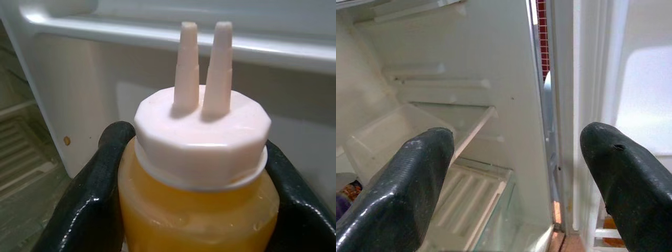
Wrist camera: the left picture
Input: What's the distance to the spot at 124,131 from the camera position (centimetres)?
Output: 7.7 cm
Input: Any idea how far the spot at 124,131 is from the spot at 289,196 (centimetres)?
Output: 5.5 cm
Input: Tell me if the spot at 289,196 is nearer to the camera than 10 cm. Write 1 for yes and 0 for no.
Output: 1
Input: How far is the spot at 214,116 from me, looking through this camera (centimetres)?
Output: 6.0 cm
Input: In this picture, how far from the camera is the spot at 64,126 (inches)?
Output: 11.3 in
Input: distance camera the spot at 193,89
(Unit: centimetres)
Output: 6.1 cm
